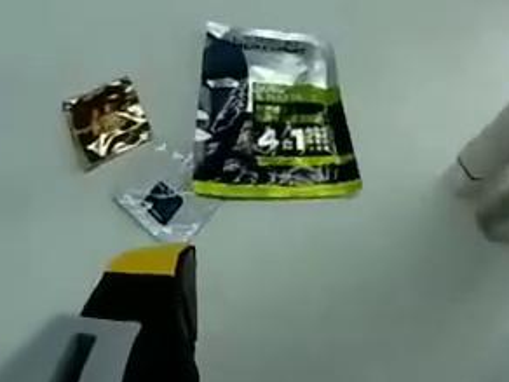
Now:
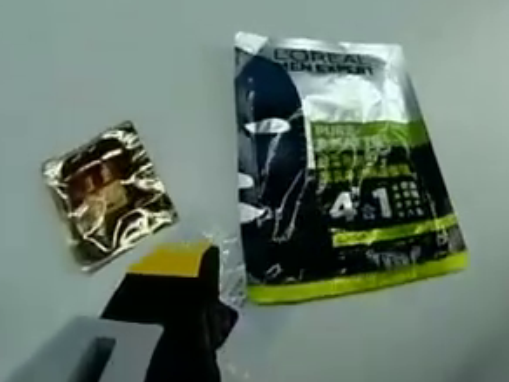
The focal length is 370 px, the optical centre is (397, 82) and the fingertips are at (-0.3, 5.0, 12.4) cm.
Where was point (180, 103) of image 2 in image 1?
[163, 66]
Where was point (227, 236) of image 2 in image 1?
[184, 151]
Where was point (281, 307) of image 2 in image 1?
[216, 202]
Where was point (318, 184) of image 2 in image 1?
[253, 122]
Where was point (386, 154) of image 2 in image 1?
[305, 107]
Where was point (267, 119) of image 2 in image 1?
[222, 77]
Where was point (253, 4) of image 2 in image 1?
[224, 6]
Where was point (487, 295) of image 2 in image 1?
[379, 219]
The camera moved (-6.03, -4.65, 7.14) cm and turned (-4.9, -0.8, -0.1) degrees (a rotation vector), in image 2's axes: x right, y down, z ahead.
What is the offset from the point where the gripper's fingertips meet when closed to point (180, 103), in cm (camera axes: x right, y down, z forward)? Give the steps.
Same point in image 1: (163, 66)
Lens distortion: too large to triangulate
Depth by eye ≈ 18.4 cm
Right of the camera ≈ -12.3 cm
Down from the camera ≈ 1.2 cm
From the fingertips = (right, down, depth) − fingertips = (-12.3, 1.2, 18.4) − (-0.3, 5.0, 12.4) = (-12.0, -3.8, 6.0) cm
Between the fingers? no
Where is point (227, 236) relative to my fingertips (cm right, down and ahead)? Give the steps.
Same point in image 1: (184, 151)
Lens distortion: too large to triangulate
Depth by eye ≈ 15.4 cm
Right of the camera ≈ -8.2 cm
Down from the camera ≈ 7.4 cm
From the fingertips = (right, down, depth) − fingertips = (-8.2, 7.4, 15.4) − (-0.3, 5.0, 12.4) = (-7.9, 2.4, 3.0) cm
Between the fingers? no
